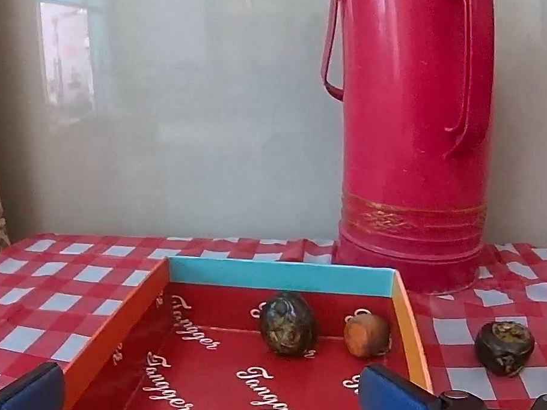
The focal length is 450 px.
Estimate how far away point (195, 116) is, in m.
0.521
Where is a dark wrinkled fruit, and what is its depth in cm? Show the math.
Pixel: (288, 325)
Edges: (271, 298), (304, 353)
Apparent span = sqrt((304 - 271)**2 + (353 - 298)**2) = 64 px
Actual span ~ 4.4 cm
Depth = focal length * actual span / apparent span = 450 * 4.4 / 64 = 30.9 cm
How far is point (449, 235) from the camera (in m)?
0.350
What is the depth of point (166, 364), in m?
0.300
